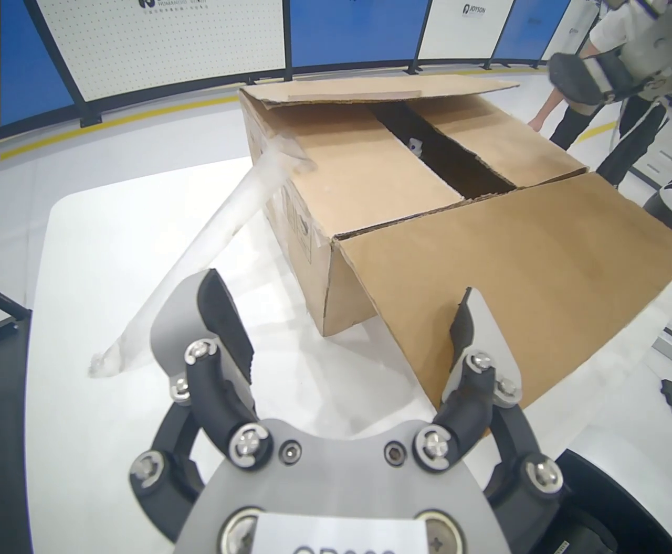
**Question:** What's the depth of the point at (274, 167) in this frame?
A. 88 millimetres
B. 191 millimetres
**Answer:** B.

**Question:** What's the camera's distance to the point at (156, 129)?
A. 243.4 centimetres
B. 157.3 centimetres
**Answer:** B.

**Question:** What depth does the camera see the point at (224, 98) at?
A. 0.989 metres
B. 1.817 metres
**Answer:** B.

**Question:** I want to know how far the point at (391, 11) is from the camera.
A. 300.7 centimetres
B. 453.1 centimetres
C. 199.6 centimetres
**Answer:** C.

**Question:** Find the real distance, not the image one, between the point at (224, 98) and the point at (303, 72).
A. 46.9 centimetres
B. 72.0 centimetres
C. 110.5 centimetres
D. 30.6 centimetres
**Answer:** B.

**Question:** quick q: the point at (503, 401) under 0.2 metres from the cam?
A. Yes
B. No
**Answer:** A.

